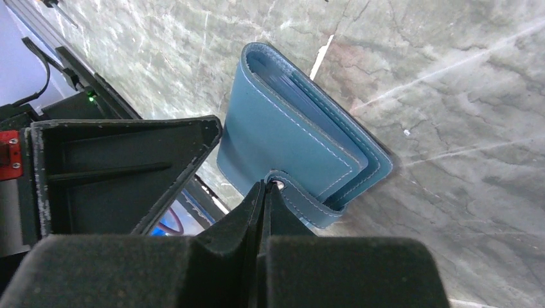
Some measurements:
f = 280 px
Estimate the camera's range to pixel column 412, row 128. Give it in centimeters. Reply in plain English.
Answer:
Along the camera's viewing axis, pixel column 412, row 128 is 10.0 cm out.
Out of pixel column 154, row 76 and pixel column 481, row 280, which is closer in? Reply in plain English.
Answer:
Of the two, pixel column 154, row 76 and pixel column 481, row 280, the one nearest the camera is pixel column 481, row 280.
checking depth order, pixel column 103, row 49 or pixel column 49, row 28 nearer the camera? Reply in plain English.
Answer:
Of pixel column 103, row 49 and pixel column 49, row 28, the one in front from the camera's view is pixel column 103, row 49.
Find out if pixel column 169, row 144 is farther than 30 cm from the camera
Answer:
No
Say the depth of pixel column 376, row 223. Give it in centimeters. Reply in plain English.
Answer:
From the look of it, pixel column 376, row 223 is 14.3 cm from the camera.
Determine the distance from pixel column 481, row 280 to pixel column 103, row 49. Give it in centimeters. Reply in plain English.
Answer:
Taking depth into account, pixel column 481, row 280 and pixel column 103, row 49 are 34.1 cm apart.
